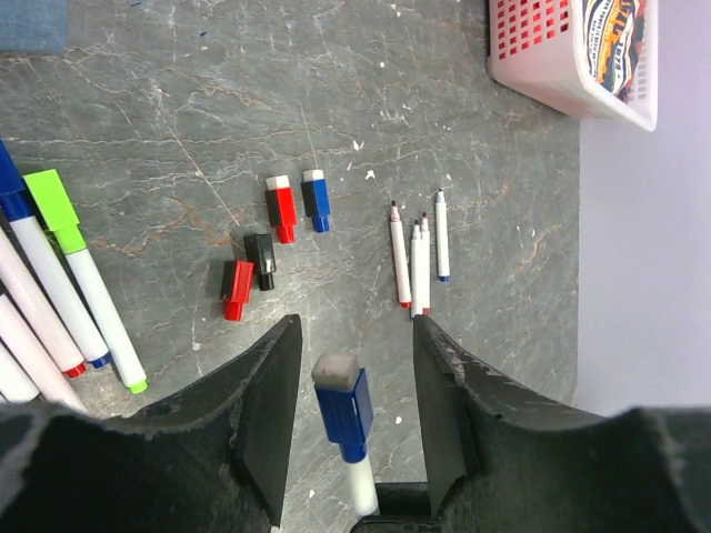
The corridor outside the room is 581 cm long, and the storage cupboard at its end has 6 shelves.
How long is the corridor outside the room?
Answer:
The corridor outside the room is 581 cm long.
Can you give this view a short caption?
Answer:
A black gripper works above a grey marbled surface scattered with markers and loose pen caps.
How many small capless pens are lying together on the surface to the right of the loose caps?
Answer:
There are four small capless pens lying there.
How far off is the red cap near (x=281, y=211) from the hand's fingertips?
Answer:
approx 12.9 centimetres
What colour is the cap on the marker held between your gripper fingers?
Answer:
The cap on that marker is blue, with a whitish end.
